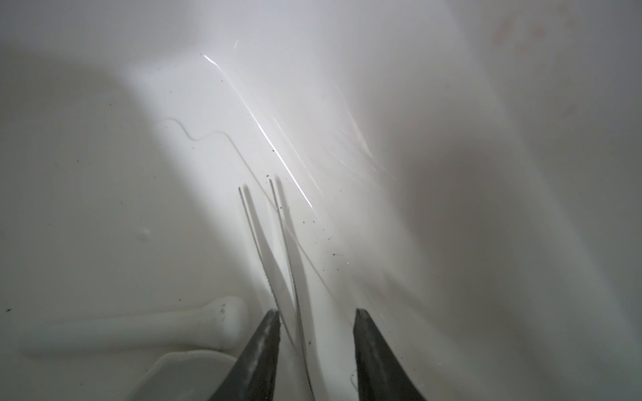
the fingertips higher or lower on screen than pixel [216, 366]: higher
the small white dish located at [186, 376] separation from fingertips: 2.6 inches
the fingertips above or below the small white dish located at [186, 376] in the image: above
